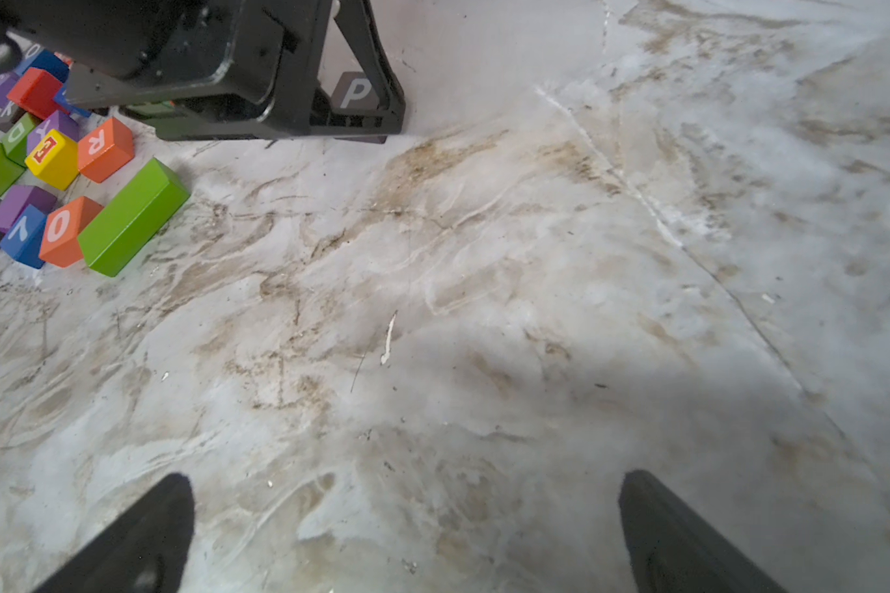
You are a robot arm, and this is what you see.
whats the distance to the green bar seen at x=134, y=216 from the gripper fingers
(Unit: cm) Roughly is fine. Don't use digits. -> Twenty-one centimetres
